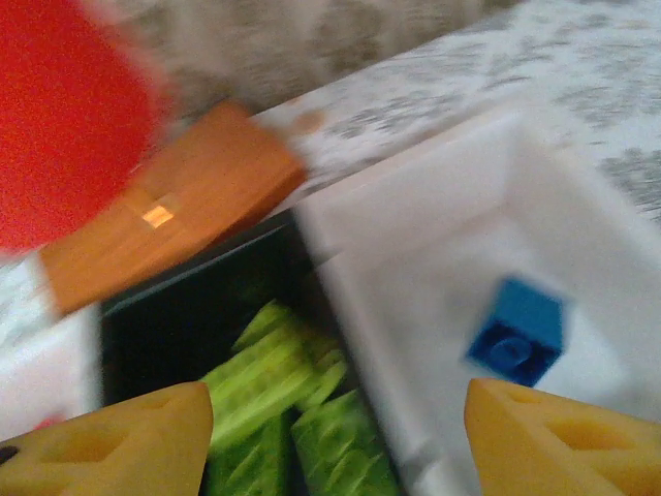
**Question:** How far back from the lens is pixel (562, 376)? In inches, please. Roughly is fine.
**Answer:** 8 inches.

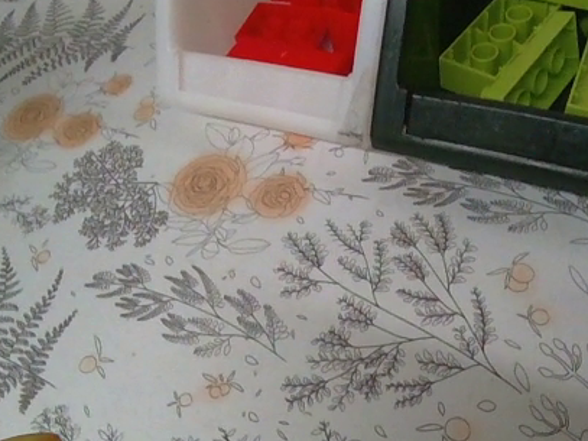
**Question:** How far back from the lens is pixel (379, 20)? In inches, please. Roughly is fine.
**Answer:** 9 inches.

